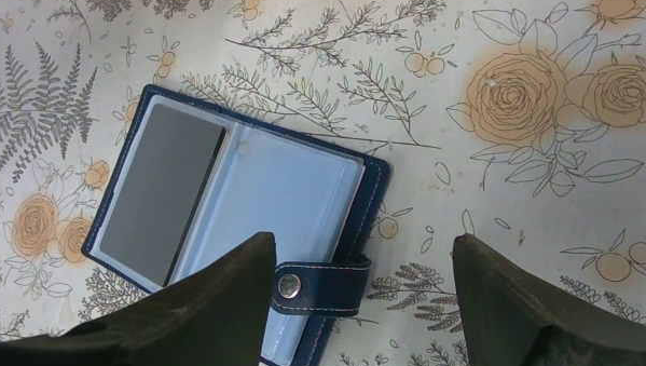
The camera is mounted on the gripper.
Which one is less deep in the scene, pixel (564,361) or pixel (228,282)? Pixel (564,361)
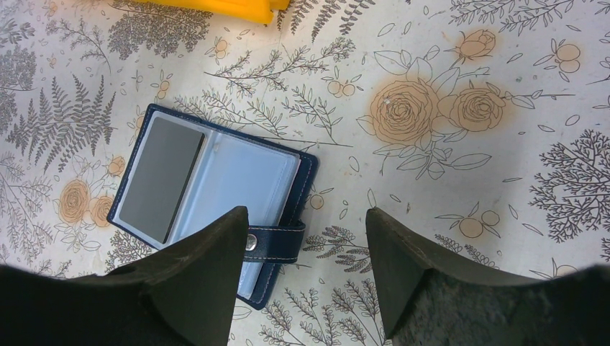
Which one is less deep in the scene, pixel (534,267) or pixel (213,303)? Pixel (213,303)
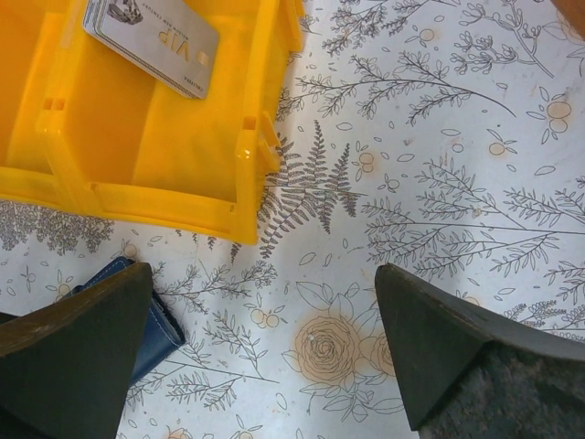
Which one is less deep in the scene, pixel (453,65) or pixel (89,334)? Pixel (89,334)
